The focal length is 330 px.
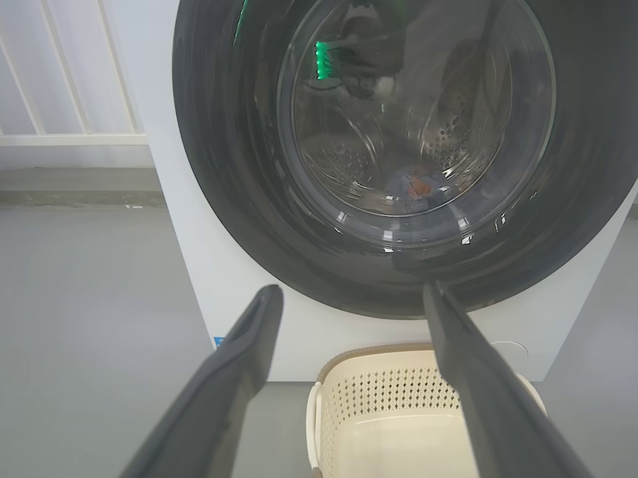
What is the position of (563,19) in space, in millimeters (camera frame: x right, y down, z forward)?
(219, -200, 268)

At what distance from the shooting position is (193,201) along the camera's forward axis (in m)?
0.448

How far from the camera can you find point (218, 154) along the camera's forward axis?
37.0cm

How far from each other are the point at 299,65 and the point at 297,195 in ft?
0.468

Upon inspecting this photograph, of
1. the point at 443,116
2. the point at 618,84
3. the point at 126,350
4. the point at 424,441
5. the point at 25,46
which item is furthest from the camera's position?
the point at 25,46

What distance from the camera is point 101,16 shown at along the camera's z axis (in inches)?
41.14

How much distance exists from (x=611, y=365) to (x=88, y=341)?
3.679 feet

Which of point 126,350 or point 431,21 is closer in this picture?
point 431,21

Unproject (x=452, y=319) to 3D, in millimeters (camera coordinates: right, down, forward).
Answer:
(35, 22, 82)

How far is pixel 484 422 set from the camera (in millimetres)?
59

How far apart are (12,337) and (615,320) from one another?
55.55 inches

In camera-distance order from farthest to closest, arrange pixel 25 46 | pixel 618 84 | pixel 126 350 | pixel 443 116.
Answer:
pixel 25 46 > pixel 126 350 > pixel 443 116 > pixel 618 84

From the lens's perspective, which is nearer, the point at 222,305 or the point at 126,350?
the point at 222,305

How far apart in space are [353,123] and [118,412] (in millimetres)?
621

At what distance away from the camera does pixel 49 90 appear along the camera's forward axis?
119.9cm

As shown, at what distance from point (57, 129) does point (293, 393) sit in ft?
4.244

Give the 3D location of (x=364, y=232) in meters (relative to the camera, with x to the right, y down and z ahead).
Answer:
(0.064, -0.008, 0.442)

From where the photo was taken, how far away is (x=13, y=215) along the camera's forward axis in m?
1.319

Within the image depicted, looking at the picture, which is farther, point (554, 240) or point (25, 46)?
point (25, 46)

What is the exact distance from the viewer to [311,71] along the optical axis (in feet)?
1.189

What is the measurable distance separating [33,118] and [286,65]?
1329 millimetres

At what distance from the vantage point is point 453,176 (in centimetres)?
40.0

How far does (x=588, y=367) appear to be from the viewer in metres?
0.585
